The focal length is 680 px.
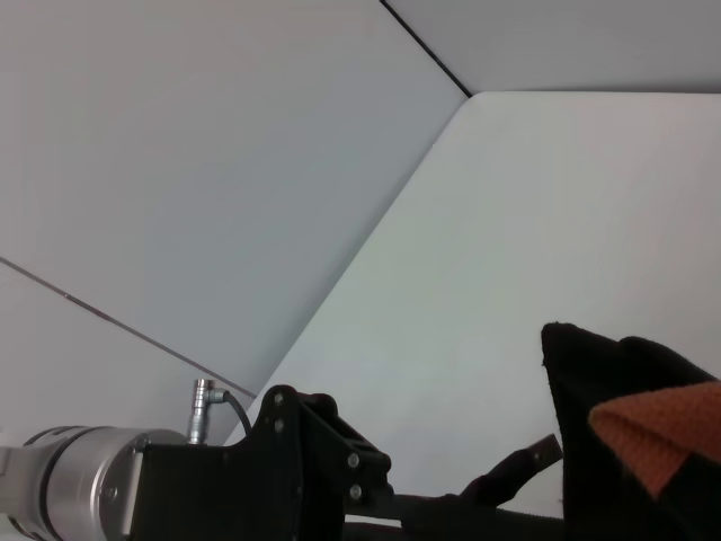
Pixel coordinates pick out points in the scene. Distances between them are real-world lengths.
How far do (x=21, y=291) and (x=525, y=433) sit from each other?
46.5cm

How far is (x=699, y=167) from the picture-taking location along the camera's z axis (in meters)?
0.470

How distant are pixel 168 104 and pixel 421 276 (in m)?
0.292

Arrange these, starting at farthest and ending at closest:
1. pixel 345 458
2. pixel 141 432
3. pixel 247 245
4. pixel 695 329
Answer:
pixel 247 245 > pixel 695 329 > pixel 141 432 > pixel 345 458

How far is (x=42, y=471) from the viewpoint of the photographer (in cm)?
31.0

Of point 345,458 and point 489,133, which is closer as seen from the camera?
point 345,458

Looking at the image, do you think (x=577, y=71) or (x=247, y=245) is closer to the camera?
(x=577, y=71)

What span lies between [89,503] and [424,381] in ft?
1.009

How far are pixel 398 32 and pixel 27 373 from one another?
517 millimetres

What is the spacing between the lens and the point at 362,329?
64.8cm

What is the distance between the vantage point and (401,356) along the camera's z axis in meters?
0.583

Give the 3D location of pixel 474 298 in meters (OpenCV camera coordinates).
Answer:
(0.087, 0.022, 0.556)

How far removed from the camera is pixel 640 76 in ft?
1.830

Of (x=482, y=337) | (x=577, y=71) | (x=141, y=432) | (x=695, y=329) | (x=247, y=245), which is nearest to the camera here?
(x=141, y=432)

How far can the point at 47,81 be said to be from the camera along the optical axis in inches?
23.61

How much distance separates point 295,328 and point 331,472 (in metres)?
0.528

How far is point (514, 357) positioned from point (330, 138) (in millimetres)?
359

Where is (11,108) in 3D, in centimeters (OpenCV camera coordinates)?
(-30.5, -14.0, 59.0)

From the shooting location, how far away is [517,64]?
2.174 feet

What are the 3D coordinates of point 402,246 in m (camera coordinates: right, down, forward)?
(0.034, -0.025, 0.676)

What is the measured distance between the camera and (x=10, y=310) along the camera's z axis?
2.062ft

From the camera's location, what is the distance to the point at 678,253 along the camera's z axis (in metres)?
0.443

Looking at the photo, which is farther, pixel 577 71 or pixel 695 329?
pixel 577 71
